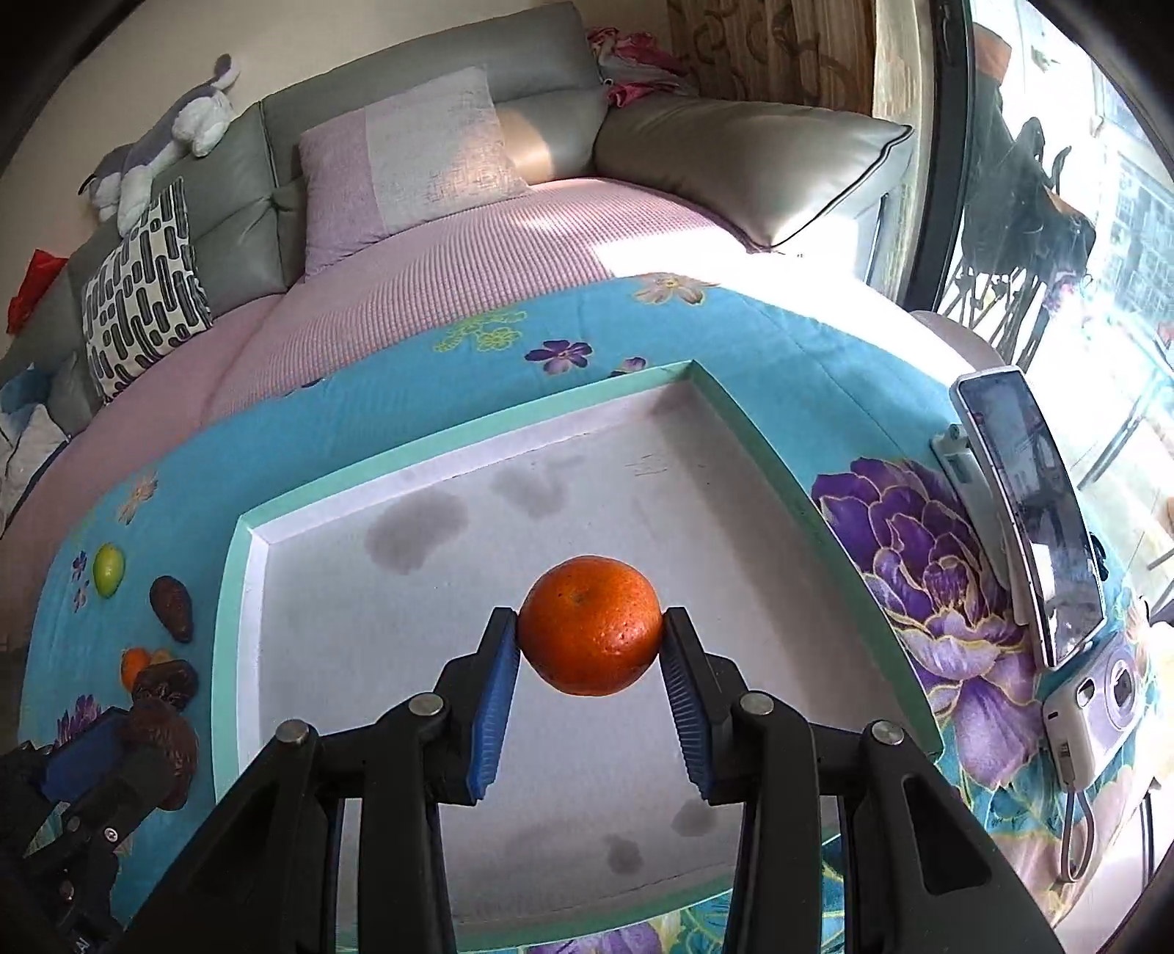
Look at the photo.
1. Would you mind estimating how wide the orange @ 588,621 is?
0.037 m
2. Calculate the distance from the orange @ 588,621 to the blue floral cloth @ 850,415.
0.222 m
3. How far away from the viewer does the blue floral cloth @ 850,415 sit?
0.236 m
